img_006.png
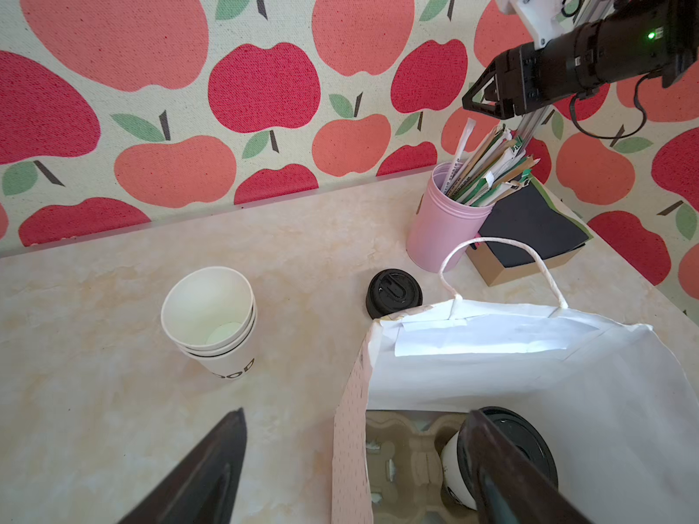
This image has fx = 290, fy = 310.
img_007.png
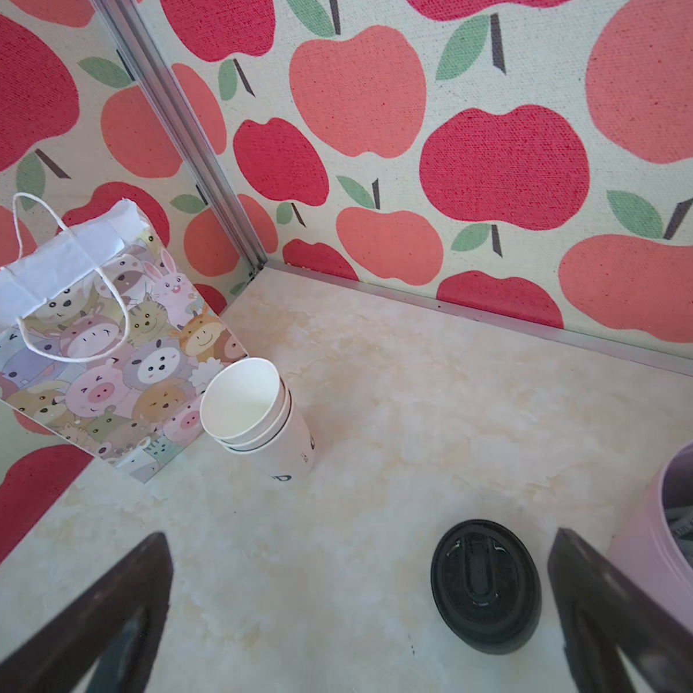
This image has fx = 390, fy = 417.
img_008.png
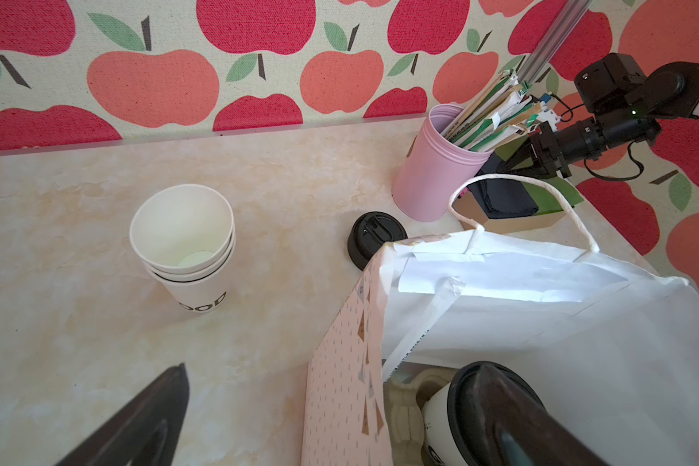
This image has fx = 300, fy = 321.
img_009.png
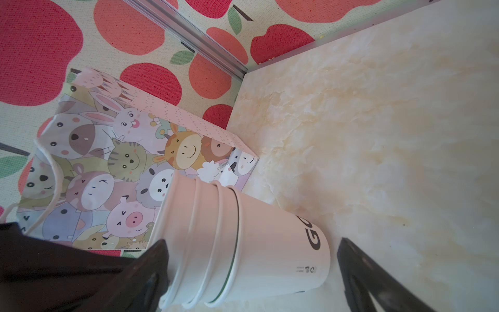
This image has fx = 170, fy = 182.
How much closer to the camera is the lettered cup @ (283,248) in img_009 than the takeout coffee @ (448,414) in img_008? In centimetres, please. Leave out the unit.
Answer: 11.5
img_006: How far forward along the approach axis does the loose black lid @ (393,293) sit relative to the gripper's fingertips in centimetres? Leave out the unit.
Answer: 32.8
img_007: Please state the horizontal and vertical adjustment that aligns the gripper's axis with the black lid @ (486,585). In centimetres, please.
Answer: 10.8 right and 23.6 down
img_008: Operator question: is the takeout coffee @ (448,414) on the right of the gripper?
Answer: Yep.
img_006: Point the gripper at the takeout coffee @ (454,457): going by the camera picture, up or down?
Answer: down
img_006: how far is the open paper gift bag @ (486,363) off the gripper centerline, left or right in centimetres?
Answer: 11.8 right
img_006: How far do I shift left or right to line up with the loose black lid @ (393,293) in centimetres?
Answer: 6.8 right
